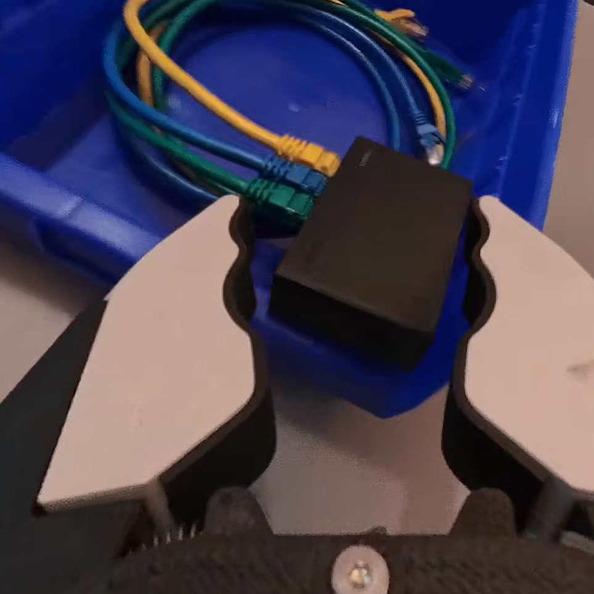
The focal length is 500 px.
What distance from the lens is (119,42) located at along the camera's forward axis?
23.3cm

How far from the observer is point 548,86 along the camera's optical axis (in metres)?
0.192

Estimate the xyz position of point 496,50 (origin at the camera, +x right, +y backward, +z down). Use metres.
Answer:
(0.136, -0.304, -0.169)

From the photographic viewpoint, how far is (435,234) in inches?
6.49

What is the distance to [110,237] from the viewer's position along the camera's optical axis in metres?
0.170

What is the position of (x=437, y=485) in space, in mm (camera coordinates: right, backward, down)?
(61, -218, 78)

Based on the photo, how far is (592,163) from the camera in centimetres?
32.7

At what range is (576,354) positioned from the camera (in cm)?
7.7

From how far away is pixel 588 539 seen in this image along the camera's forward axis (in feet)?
0.195

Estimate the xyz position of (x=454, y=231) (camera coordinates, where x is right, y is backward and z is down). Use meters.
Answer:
(0.056, -0.166, -0.024)

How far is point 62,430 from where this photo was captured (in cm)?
7.6

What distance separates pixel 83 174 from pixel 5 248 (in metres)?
0.044

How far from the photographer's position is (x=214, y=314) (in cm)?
9.1
